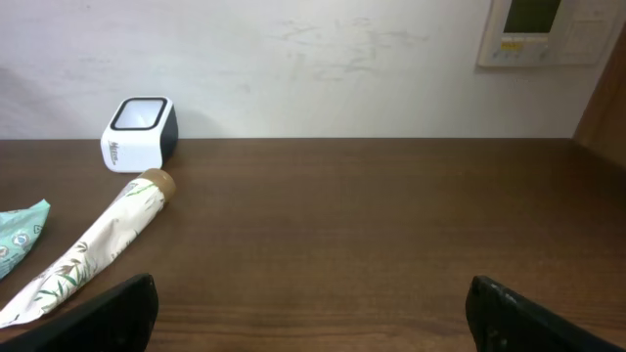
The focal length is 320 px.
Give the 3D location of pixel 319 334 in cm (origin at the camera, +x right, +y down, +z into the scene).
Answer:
(0.8, 13.4, 26.4)

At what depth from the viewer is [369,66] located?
1.888 feet

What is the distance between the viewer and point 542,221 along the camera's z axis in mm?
405

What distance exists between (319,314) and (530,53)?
0.589 meters

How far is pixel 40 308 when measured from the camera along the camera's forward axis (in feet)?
0.870

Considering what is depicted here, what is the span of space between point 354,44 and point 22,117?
63.6cm

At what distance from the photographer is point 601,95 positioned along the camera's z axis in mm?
595

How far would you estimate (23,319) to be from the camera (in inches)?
10.30

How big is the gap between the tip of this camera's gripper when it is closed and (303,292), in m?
0.221

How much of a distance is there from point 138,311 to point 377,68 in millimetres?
570

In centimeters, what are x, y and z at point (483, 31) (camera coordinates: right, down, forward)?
(30.4, -25.1, 55.1)

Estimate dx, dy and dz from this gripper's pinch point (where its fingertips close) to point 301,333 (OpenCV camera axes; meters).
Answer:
(-0.007, 0.099, 0.170)

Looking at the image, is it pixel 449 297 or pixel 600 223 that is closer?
pixel 449 297

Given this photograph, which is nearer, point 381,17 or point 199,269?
point 199,269

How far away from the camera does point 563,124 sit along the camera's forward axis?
0.642m

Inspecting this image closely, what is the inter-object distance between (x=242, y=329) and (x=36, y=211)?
0.275 meters

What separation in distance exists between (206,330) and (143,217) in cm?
16.7

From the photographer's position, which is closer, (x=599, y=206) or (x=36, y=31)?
(x=599, y=206)

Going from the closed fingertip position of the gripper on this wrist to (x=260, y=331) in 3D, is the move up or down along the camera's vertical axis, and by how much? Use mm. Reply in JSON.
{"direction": "down", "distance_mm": 97}

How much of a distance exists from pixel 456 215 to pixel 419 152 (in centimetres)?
19.5

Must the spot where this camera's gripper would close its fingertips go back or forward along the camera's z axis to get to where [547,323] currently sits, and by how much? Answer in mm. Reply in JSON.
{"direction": "back", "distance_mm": 30}

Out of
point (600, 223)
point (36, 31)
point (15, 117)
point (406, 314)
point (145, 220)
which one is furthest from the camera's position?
point (15, 117)

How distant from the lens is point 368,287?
308mm

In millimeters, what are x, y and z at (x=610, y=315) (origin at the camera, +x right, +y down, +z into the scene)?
(272, 127, 285)

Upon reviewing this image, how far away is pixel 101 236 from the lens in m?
0.320

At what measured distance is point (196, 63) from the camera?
0.566 meters

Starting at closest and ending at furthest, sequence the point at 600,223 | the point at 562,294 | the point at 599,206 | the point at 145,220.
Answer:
the point at 562,294 → the point at 145,220 → the point at 600,223 → the point at 599,206
